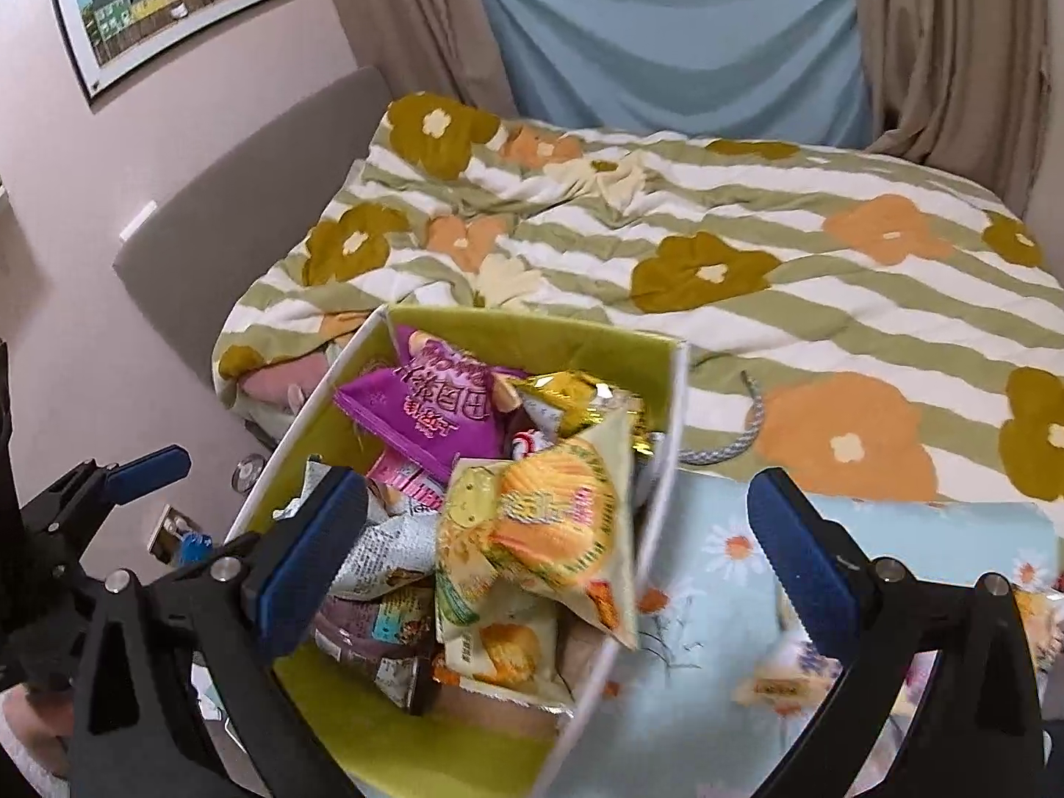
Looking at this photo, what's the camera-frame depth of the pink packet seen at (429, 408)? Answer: 27.8 centimetres
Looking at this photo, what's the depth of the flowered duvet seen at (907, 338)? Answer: 54.7 centimetres
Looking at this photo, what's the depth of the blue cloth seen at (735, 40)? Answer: 101.4 centimetres
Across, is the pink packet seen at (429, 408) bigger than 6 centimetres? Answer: yes
